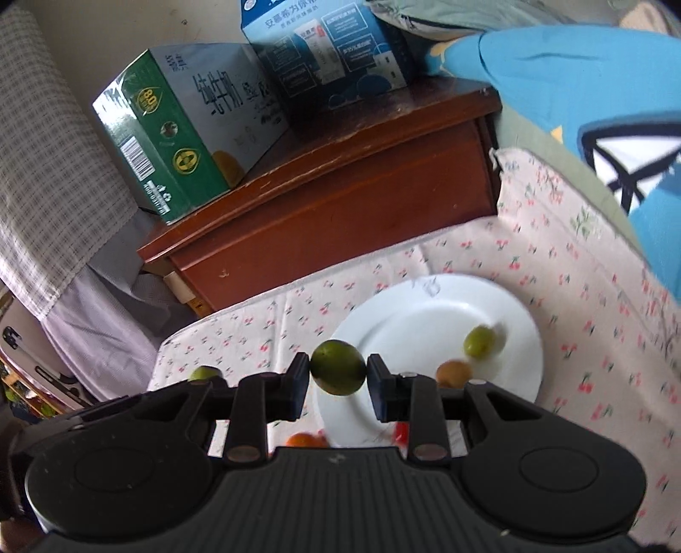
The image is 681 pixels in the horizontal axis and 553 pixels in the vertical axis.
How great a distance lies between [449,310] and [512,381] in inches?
4.01

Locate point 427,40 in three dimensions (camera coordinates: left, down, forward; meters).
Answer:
(-0.156, -0.423, 0.405)

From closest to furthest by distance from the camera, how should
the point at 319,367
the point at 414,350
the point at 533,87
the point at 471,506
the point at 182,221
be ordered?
the point at 471,506
the point at 319,367
the point at 533,87
the point at 414,350
the point at 182,221

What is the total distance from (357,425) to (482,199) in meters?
0.298

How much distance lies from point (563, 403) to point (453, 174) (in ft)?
0.887

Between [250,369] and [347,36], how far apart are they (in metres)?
0.507

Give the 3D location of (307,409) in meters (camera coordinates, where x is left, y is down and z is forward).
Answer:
(0.028, 0.118, 0.288)

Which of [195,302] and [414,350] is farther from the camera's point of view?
[195,302]

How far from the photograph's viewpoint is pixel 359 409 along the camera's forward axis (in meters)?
0.259

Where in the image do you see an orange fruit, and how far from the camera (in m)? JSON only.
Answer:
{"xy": [305, 439], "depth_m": 0.238}

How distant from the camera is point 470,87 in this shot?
0.273 meters

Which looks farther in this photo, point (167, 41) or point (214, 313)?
point (167, 41)

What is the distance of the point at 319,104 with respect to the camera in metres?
0.497

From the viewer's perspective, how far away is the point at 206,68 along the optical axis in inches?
12.21

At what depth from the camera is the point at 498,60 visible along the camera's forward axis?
21.4cm

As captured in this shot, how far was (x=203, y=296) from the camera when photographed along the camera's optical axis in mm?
446

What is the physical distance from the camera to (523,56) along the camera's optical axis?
172 mm

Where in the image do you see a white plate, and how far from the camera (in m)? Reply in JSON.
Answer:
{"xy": [408, 323], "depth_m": 0.307}

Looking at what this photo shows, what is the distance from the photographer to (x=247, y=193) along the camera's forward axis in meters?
0.328
